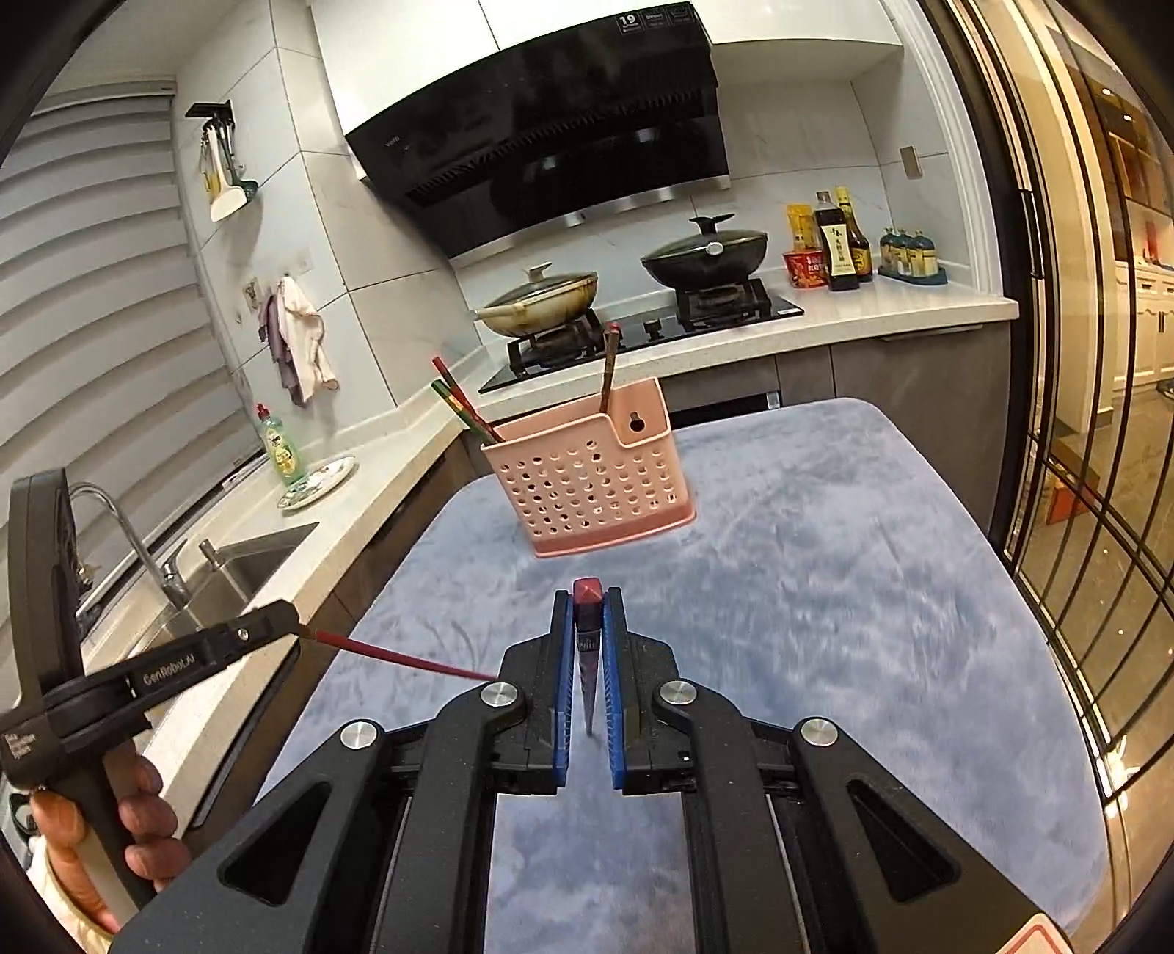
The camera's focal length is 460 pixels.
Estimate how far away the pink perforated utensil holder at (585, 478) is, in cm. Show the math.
True size ~ 18.1 cm
Edge pixels: (509, 499), (675, 447)
Size in pixels = sqrt((675 - 509)**2 + (499 - 447)**2) = 174 px
Distance = focal length * true size / size in pixels = 460 * 18.1 / 174 = 47.9 cm
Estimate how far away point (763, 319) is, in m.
0.862
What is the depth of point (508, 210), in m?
1.124
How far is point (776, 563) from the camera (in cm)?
37.6
